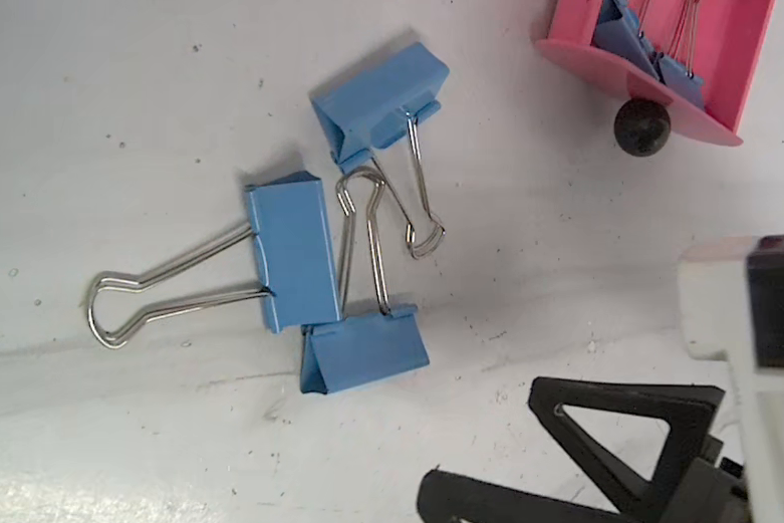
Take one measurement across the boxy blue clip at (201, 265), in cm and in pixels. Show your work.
Actual size ~ 7.6 cm
Opposite edges: (91, 284), (329, 245)
Size in pixels = sqrt((329 - 91)**2 + (284 - 245)**2) = 241 px
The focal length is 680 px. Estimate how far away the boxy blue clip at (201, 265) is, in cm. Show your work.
Distance = focal length * actual size / size in pixels = 680 * 7.6 / 241 = 21.4 cm
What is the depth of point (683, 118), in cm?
38.3
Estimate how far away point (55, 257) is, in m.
0.197
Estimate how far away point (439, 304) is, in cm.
31.7
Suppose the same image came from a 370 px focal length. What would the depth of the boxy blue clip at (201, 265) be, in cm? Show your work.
Distance = focal length * actual size / size in pixels = 370 * 7.6 / 241 = 11.7 cm
